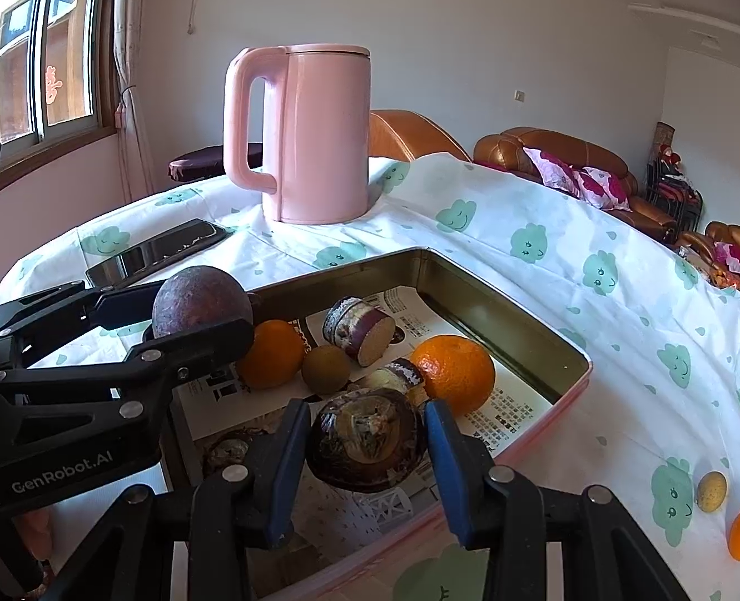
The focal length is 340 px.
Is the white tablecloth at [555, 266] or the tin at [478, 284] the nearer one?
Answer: The tin.
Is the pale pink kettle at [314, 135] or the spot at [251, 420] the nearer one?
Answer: The spot at [251, 420].
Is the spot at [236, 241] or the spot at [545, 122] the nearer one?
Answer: The spot at [236, 241].
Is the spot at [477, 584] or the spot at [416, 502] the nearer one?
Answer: The spot at [477, 584].
